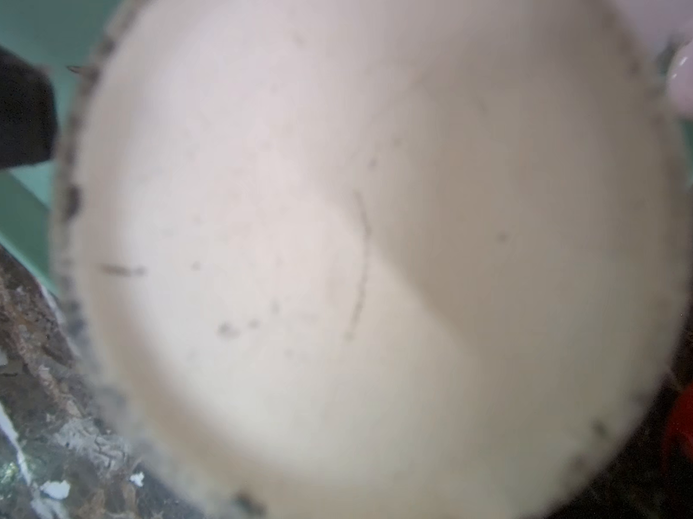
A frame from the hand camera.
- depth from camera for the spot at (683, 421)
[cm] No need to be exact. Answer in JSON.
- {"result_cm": 11}
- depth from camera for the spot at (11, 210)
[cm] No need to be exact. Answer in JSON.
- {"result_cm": 13}
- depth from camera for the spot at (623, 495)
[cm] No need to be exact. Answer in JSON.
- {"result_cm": 12}
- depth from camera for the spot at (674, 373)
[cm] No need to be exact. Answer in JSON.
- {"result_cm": 12}
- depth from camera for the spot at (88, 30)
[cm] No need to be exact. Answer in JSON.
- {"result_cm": 14}
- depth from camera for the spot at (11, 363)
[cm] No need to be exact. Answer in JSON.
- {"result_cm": 13}
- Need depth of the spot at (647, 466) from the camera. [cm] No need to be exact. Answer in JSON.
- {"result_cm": 12}
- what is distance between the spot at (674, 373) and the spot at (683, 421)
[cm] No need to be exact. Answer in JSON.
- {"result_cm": 2}
